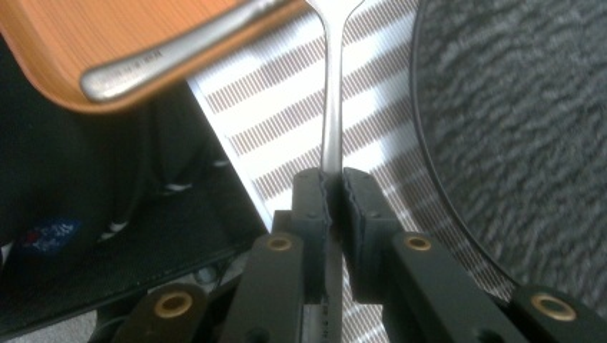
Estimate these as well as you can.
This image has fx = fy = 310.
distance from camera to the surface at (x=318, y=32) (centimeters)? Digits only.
14.6
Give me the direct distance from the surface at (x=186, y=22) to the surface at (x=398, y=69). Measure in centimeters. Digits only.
10.1
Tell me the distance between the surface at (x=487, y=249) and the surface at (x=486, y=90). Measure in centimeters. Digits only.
6.7
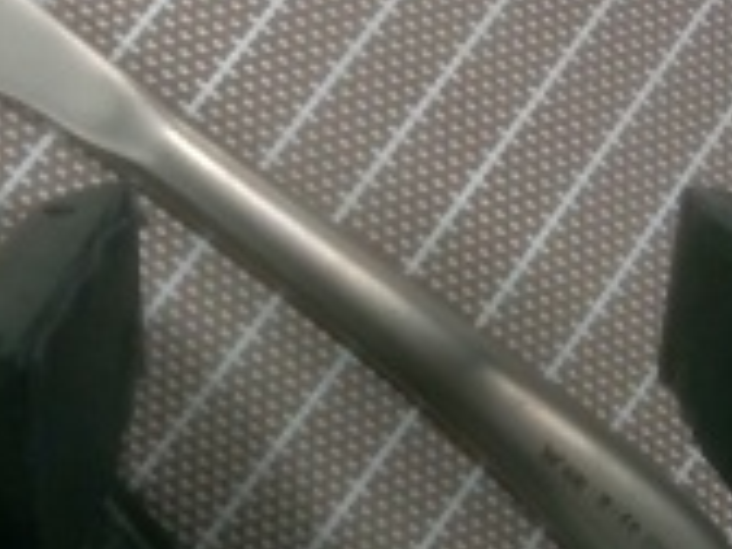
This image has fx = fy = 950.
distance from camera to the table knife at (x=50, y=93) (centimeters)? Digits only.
12.3
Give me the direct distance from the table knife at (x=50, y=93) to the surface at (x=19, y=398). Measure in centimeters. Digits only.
6.9
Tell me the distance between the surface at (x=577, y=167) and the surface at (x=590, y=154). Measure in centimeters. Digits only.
0.3
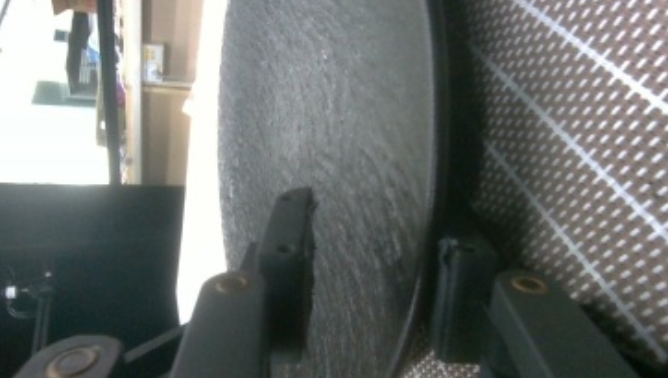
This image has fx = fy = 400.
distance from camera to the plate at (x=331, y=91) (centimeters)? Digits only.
12.7
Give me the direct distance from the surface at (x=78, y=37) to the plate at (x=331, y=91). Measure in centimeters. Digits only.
374.5
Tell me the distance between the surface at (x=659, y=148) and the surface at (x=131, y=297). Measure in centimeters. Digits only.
176.9
